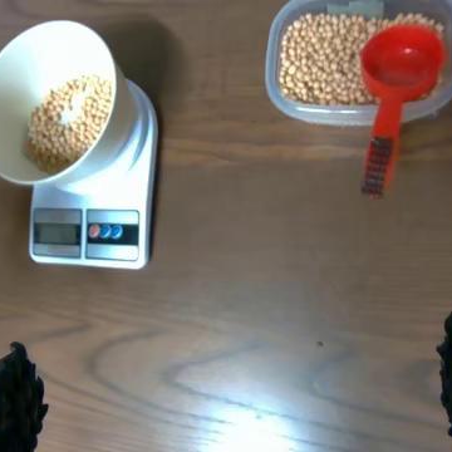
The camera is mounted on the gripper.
1. In the tool frame, what is the left/right and up/down move toward the bowl at (57, 52)? I need it in centimetres.
left: 18.0 cm / up: 5.9 cm
2. In the tool frame, what is the left/right and up/down move toward the scoop at (402, 55)? I need it in centimetres.
right: 15.2 cm / up: 5.8 cm
3. I need the approach-axis distance from the fingertips to the scoop at (402, 55). I need it in centimetres.
30.9 cm
4. Forward distance along the gripper's axis, fingertips to the bowl at (57, 52)? I need it in centimetres.
39.2 cm
5. Distance the end effector must still advance to draw even with the small white digital scale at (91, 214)? I need it in centimetres.
34.4 cm
